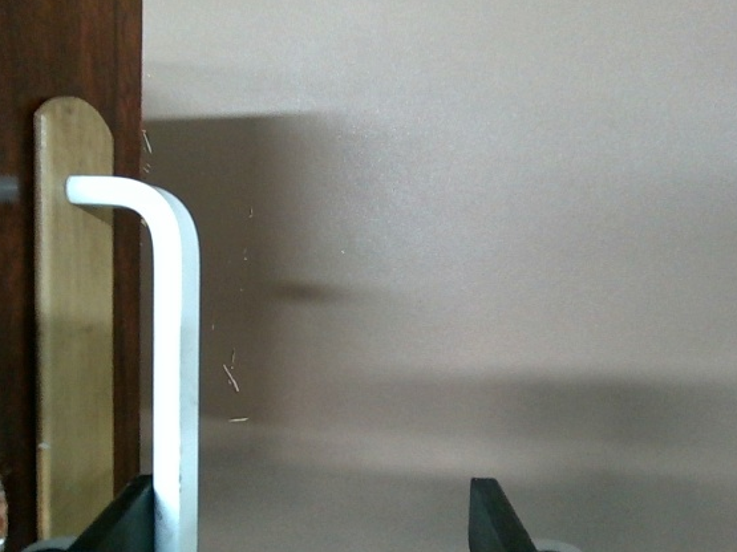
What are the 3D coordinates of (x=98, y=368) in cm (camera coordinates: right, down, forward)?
(-8.3, 2.8, 15.4)

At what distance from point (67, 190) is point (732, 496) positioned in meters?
0.313

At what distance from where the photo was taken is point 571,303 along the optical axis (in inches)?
10.21

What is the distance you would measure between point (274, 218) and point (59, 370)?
157 millimetres

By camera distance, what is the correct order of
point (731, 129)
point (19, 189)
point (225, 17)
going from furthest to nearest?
point (225, 17) → point (731, 129) → point (19, 189)

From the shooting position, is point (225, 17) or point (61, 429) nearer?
point (61, 429)

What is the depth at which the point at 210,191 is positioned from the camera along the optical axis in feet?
0.937

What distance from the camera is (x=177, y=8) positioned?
28.5 cm

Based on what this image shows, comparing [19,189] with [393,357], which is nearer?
[19,189]

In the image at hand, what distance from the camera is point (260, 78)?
0.279m

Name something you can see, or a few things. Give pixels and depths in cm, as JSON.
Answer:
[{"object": "white handle", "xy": [177, 396], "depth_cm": 12.7}]

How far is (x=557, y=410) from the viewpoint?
26.2cm

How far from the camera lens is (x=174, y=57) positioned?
28.6 centimetres

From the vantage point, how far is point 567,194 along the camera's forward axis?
0.258 meters

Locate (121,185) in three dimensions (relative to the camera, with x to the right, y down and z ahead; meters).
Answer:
(-0.066, -0.024, 0.135)

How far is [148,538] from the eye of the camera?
13.2 cm

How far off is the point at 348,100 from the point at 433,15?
0.059 m

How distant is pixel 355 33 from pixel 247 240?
123mm
